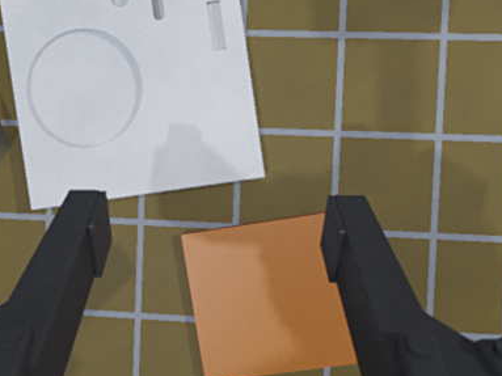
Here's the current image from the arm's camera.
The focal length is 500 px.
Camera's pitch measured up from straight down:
4 deg
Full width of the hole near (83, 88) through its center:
4.9 centimetres
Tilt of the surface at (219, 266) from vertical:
90 deg
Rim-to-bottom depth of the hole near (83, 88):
0.4 centimetres
